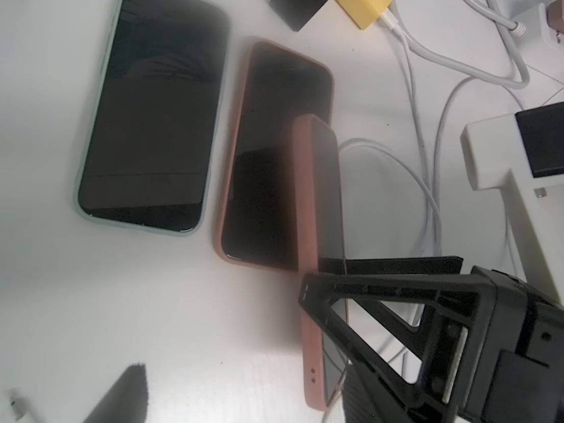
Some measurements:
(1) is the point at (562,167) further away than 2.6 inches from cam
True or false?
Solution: true
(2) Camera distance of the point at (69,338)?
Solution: 6.8 inches
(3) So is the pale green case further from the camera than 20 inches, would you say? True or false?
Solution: false
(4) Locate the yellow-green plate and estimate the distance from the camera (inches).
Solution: No yellow-green plate in view, so I can't say.
